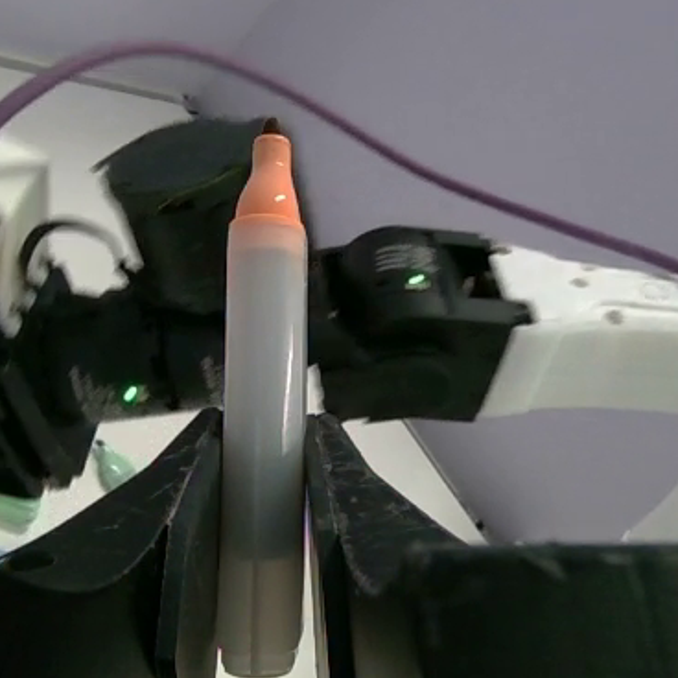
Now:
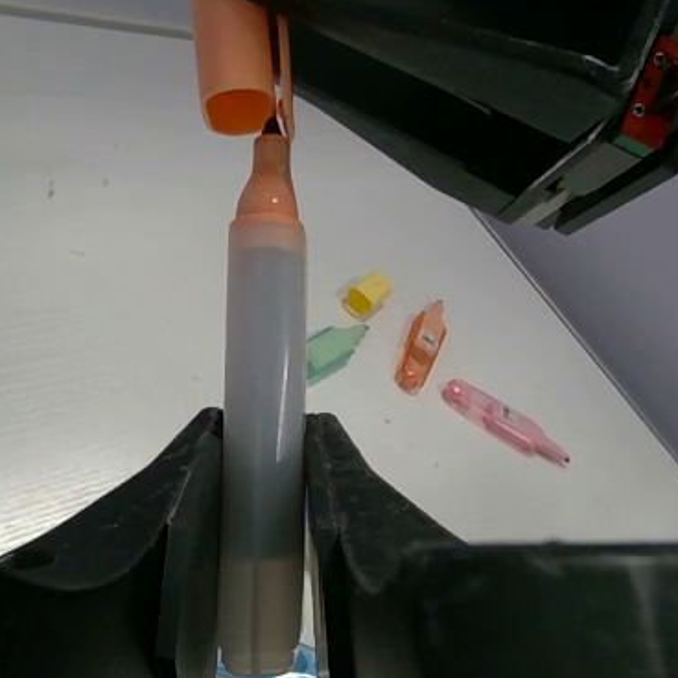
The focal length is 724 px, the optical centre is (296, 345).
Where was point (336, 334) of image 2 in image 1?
hidden
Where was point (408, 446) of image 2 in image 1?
hidden
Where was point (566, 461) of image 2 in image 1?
hidden
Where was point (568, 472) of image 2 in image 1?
hidden
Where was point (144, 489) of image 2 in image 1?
on the gripper
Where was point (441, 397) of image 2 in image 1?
hidden
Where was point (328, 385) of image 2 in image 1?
hidden
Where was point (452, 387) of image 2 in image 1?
hidden
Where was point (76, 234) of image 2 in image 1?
out of view
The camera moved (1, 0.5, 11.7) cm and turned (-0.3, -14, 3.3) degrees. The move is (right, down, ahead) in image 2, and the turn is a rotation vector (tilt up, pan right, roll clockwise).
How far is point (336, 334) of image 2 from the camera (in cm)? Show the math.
Match in image 1: hidden, so can't triangulate
Depth by eye ≈ 50.4 cm
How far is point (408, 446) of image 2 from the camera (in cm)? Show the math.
Match in image 1: hidden, so can't triangulate
Depth by eye ≈ 48.5 cm
